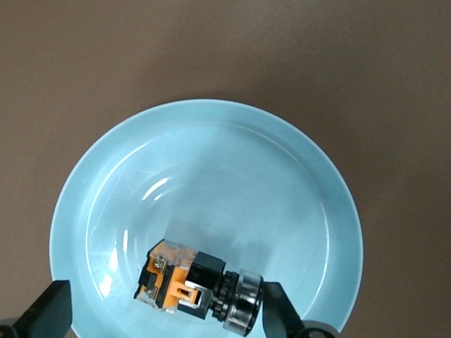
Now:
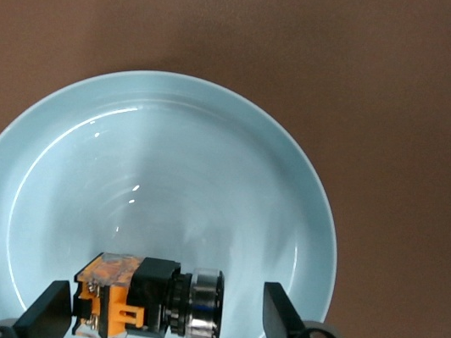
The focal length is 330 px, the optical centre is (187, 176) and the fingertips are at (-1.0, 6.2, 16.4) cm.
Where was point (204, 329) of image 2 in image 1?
[242, 319]
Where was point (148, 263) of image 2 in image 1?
[202, 256]
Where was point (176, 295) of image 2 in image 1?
[224, 286]
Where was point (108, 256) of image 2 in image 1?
[167, 243]
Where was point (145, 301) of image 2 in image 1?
[200, 285]
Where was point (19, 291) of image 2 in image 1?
[89, 262]
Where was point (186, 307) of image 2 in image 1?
[231, 297]
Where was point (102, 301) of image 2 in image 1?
[165, 277]
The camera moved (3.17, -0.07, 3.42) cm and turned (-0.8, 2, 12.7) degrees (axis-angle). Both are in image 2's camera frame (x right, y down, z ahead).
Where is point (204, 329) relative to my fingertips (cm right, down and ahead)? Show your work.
In image 1: (242, 319)
Lens distortion: small
Without the rotation = (242, 319) rotated by (0.8, -2, -12.7) degrees = (259, 299)
Parallax in x = 259 - 204 = 55 px
Pixels from centre = 259 - 187 = 72 px
Depth = (focal length × move right - pixels from centre × move ahead) / parallax = (330 × 3.17 - 72 × 3.42) / 55 = (1046.1 - 246.24) / 55 = 799.86 / 55 = 14.5 cm
Right of the camera = (x - centre x) × depth / focal length = (204 - 187) × 14.5 / 330 = 0.7 cm
Down from the camera = (y - centre y) × depth / focal length = (329 - 176) × 14.5 / 330 = 6.7 cm
From the fingertips = (right, down, depth) - fingertips = (0.7, 6.7, 14.5) - (-1.0, 6.2, 16.4) = (1.7, 0.5, -1.9) cm
Between the fingers? yes
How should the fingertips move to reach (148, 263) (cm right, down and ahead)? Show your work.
In image 1: (202, 256)
Lens distortion: small
Without the rotation = (202, 256) rotated by (0.8, -2, -12.7) degrees = (207, 247)
Parallax in x = 207 - 148 = 59 px
Pixels from centre = 207 - 187 = 20 px
Depth = (focal length × move right - pixels from centre × move ahead) / parallax = (330 × 3.17 - 20 × 3.42) / 59 = (1046.1 - 68.4) / 59 = 977.7 / 59 = 16.6 cm
Right of the camera = (x - centre x) × depth / focal length = (148 - 187) × 16.6 / 330 = -2.0 cm
Down from the camera = (y - centre y) × depth / focal length = (263 - 176) × 16.6 / 330 = 4.4 cm
From the fingertips = (right, down, depth) - fingertips = (-2.0, 4.4, 16.6) - (-1.0, 6.2, 16.4) = (-1.0, -1.8, 0.2) cm
Between the fingers? no
